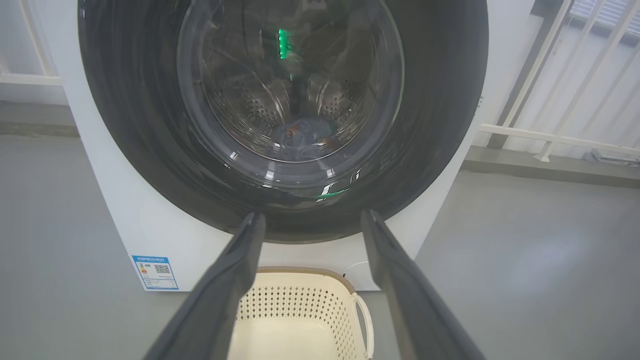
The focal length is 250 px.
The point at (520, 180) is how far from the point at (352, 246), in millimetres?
1270 millimetres
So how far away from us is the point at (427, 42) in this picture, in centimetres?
28.4 centimetres
